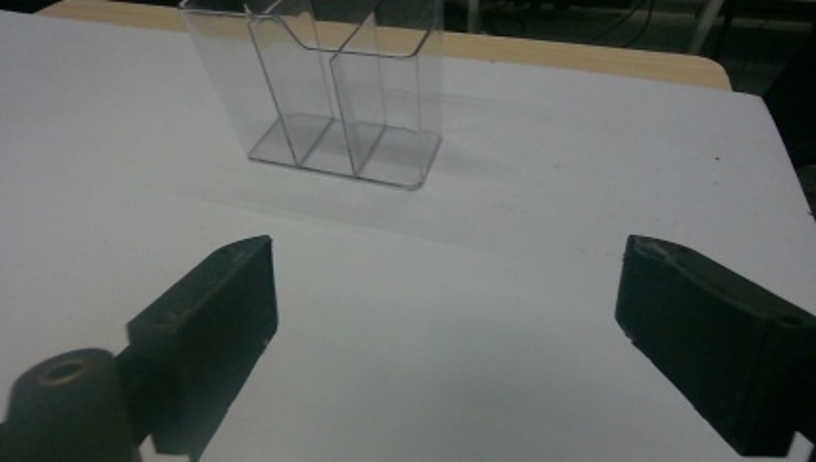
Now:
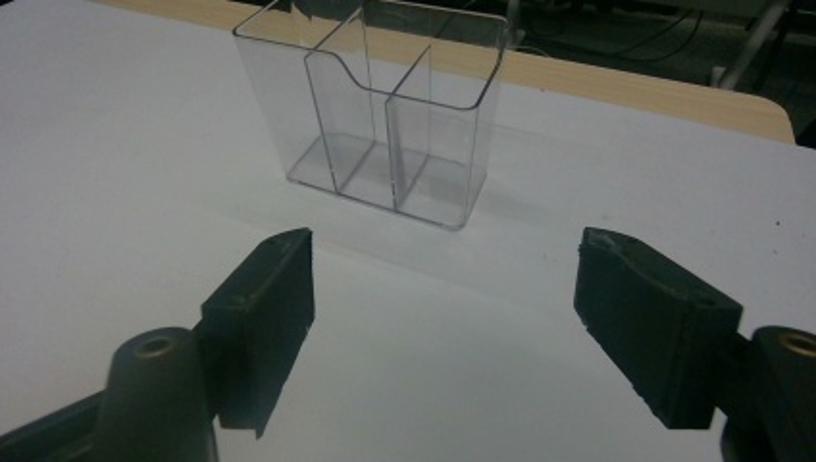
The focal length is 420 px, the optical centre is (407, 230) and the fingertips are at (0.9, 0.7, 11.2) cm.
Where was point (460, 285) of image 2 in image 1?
[421, 238]
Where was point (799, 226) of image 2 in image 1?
[737, 160]
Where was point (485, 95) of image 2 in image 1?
[425, 43]
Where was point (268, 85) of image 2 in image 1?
[219, 61]
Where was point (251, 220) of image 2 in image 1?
[214, 199]
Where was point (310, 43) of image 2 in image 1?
[255, 11]
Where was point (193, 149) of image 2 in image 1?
[154, 141]
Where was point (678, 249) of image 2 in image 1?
[627, 188]
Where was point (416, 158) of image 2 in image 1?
[373, 130]
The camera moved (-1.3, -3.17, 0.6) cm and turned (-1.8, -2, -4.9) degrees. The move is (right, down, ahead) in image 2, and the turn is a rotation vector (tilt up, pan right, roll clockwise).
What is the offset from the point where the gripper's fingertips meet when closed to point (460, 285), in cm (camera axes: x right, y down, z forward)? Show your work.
Match in image 1: (421, 238)
Lens distortion: small
With the camera's turn undone = (421, 238) rotated by (1.8, 2, 4.9) degrees = (436, 227)
Shift in y = 227 - 285 = -58 px
Pixels from centre = 227 - 230 = -3 px
Depth = (focal length * move down - pixels from centre * move ahead) / shift = (420 * (-3.17) - (-3) * 0.6) / (-58) = (-1331.4 - (-1.8)) / (-58) = -1329.6 / (-58) = 22.9 cm
Right of the camera = (x - centre x) * depth / focal length = (460 - 407) * 22.9 / 420 = 2.9 cm
Down from the camera = (y - centre y) * depth / focal length = (285 - 230) * 22.9 / 420 = 3.0 cm
From the fingertips = (right, down, depth) - fingertips = (2.9, 3.0, 22.9) - (0.9, 0.7, 11.2) = (2.0, 2.3, 11.7) cm
If I closed now, would that point be between the fingertips? no
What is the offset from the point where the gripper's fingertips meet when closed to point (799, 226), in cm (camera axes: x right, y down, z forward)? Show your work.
Match in image 1: (737, 160)
Lens distortion: small
With the camera's turn undone = (737, 160) rotated by (1.8, 2, 4.9) degrees = (769, 174)
Shift in y = 174 - 226 = -52 px
Pixels from centre = 174 - 230 = -56 px
Depth = (focal length * move down - pixels from centre * move ahead) / shift = (420 * (-3.17) - (-56) * 0.6) / (-52) = (-1331.4 - (-33.6)) / (-52) = -1297.8 / (-52) = 25.0 cm
Right of the camera: about 23.6 cm
Down from the camera: about -0.3 cm
From the fingertips = (right, down, depth) - fingertips = (23.6, -0.3, 25.0) - (0.9, 0.7, 11.2) = (22.7, -1.0, 13.8) cm
If I closed now, would that point be between the fingertips? no
